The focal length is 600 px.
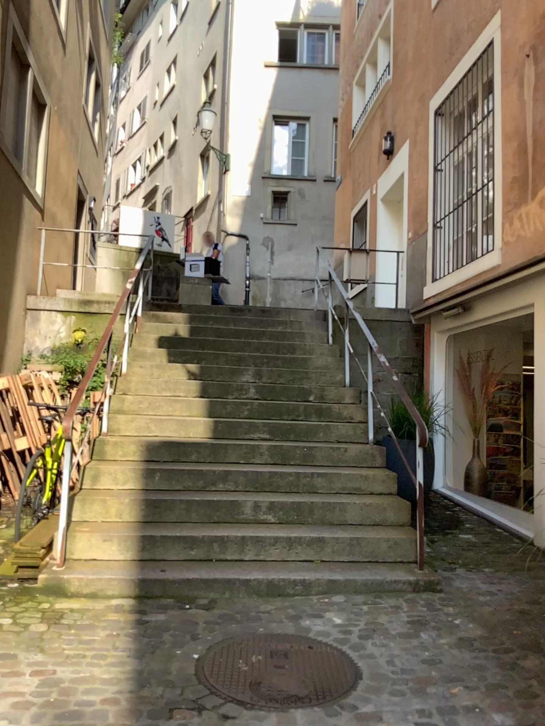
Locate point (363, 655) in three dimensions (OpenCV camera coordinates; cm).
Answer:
(42, 138, 282)

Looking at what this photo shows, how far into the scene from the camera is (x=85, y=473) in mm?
4516

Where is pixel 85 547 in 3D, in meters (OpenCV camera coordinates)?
(-1.18, 1.17, 3.77)

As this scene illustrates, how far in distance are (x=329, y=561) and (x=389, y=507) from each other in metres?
0.71

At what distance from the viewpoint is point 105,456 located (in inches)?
188

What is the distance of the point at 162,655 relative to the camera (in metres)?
2.74

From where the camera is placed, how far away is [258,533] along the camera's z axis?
4.02 meters

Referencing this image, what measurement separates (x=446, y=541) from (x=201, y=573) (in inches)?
79.9

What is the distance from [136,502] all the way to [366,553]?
5.28 feet

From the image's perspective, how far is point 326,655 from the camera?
2.79 metres

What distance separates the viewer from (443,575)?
3881mm

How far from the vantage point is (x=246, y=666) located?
267 cm

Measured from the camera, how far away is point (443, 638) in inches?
117

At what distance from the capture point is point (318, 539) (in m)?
4.03

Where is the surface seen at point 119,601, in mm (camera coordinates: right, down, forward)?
(-846, 1317, 3301)
